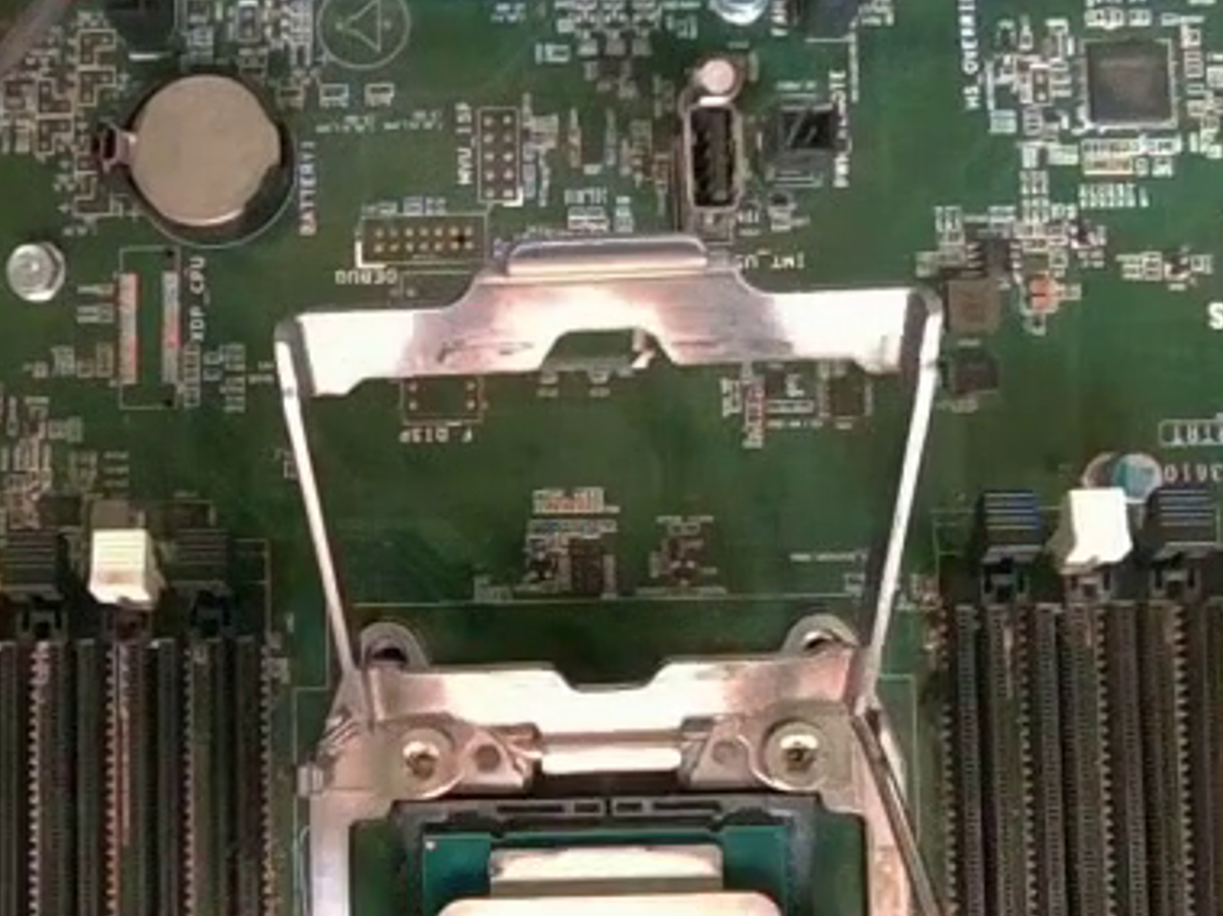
open gripper how much for the chip at (1127, 69) (cm)? Roughly is fine.
1 cm
